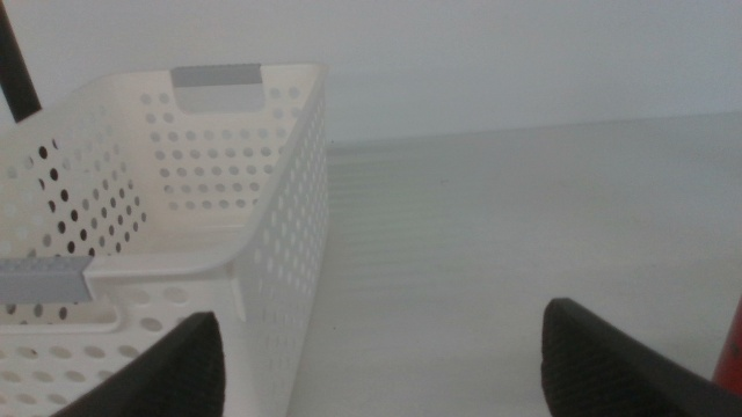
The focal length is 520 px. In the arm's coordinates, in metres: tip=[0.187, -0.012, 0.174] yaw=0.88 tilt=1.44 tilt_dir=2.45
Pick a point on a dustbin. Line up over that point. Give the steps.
Dustbin: at (278, 209)
Where the gripper would land: below the picture
Offset right in the picture ≈ -0.050 m
Offset up in the picture ≈ 0.136 m
Picture right, in the arm's axes = (cos(yaw), sin(yaw)) = (cos(0.88), sin(0.88)) = (0.637, 0.771)
Picture up, in the arm's axes = (-sin(yaw), cos(yaw)) = (-0.771, 0.637)
Move = offset right × picture right + offset up × picture up = -0.050 × (0.637, 0.771) + 0.136 × (-0.771, 0.637) = (-0.137, 0.048) m
Target = tip + move = (0.187, -0.012) + (-0.137, 0.048) = (0.050, 0.036) m
Distance to move = √((-0.137)² + 0.048²) = 0.145 m
Lined up before the move (within 0.02 m)? 0.145 ≥ 0.02, so no
